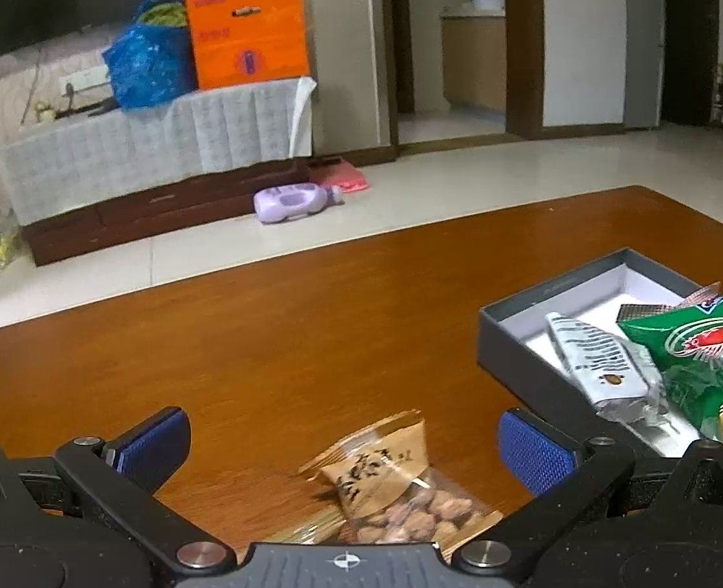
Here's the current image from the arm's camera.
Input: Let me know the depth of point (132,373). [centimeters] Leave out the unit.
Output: 32.6
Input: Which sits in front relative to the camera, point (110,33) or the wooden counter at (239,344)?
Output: wooden counter at (239,344)
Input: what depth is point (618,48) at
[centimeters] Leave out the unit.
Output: 259.8
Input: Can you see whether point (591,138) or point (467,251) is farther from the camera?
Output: point (591,138)
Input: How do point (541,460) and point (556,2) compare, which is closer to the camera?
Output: point (541,460)
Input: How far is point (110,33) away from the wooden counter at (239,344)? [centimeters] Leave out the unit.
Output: 195.9
